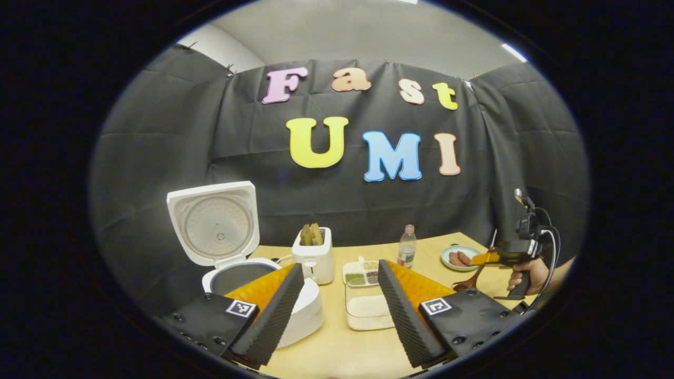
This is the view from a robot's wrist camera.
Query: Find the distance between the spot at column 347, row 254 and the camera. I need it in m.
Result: 0.780 metres
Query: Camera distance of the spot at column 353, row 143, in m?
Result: 0.908 metres
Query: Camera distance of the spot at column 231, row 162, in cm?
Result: 88.8 centimetres
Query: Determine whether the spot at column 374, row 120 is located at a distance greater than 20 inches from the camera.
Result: yes
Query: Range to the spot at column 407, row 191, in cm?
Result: 92.3 centimetres
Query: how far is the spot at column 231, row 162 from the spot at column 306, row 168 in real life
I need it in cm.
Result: 49.3 centimetres
